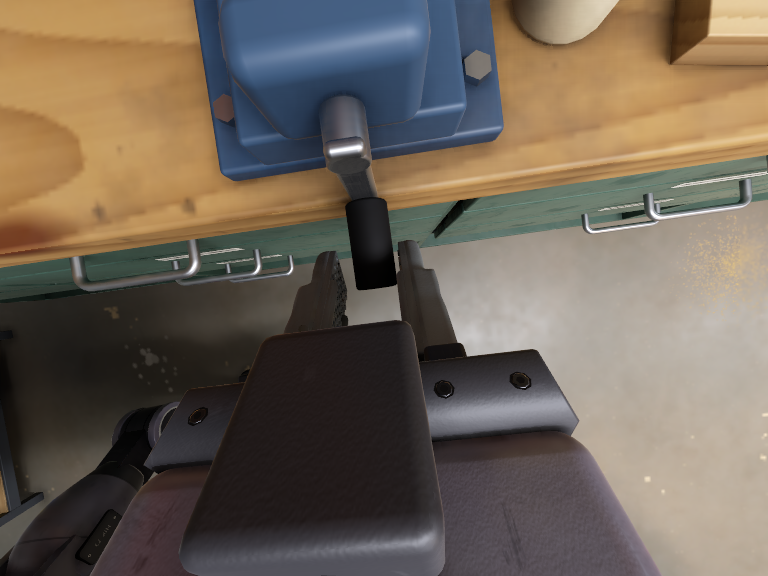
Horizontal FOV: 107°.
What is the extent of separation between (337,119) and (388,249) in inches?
2.55

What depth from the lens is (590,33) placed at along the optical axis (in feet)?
0.492

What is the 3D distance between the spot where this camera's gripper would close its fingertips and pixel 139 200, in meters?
0.142

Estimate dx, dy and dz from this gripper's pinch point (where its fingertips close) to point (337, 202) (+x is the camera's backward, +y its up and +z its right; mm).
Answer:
(-4, 38, -19)

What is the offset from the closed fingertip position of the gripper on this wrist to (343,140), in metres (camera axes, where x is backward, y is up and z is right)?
(0.069, 0.035, -0.005)

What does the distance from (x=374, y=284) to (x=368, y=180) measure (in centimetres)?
4.8

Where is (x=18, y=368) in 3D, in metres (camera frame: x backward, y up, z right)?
(-1.128, -0.322, -1.460)

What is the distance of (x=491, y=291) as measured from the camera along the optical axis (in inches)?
40.40

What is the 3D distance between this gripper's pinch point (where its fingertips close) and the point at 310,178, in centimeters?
6.1

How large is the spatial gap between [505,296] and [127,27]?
3.477 feet

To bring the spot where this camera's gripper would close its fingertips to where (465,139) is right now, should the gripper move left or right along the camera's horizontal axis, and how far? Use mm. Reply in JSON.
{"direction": "right", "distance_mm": 49}

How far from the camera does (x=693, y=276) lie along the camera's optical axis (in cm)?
99.1

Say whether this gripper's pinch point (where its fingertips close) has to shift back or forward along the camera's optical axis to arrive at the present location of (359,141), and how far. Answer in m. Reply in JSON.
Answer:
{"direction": "back", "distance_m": 0.070}

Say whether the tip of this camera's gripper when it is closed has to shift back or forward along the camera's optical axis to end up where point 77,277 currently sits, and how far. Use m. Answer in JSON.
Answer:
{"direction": "forward", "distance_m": 0.117}

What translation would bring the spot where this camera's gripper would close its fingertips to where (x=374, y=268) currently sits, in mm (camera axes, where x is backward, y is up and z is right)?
(19, -2, 3)

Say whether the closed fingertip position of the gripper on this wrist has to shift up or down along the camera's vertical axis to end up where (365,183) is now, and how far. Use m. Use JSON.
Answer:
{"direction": "up", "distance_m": 0.032}

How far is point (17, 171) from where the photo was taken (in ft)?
0.553

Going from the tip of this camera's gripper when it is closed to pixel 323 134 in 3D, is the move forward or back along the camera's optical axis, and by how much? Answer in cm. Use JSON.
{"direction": "back", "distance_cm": 6.4}

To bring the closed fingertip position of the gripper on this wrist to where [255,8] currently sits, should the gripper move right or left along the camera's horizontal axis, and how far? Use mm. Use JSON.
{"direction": "left", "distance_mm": 27}

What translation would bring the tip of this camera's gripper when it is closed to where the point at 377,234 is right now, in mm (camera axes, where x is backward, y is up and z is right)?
(19, 15, 4)
